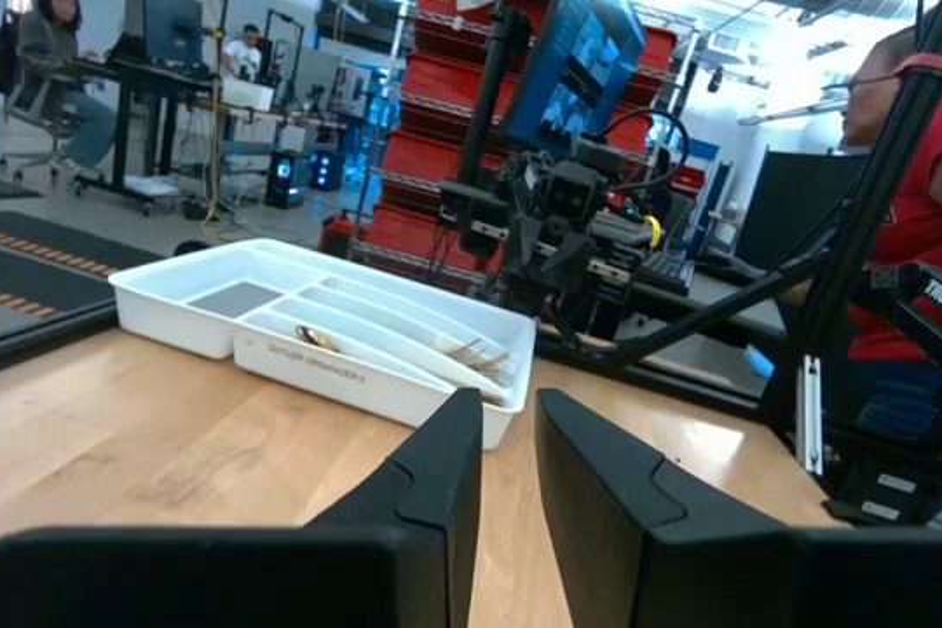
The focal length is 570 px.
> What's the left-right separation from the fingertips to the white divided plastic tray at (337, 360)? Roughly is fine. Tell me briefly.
Best guess: 116 mm to the left.
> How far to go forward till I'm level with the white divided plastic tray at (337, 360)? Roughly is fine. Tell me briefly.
About 340 mm along the axis.
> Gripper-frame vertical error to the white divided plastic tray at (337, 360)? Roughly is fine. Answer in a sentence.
It's 140 mm down.
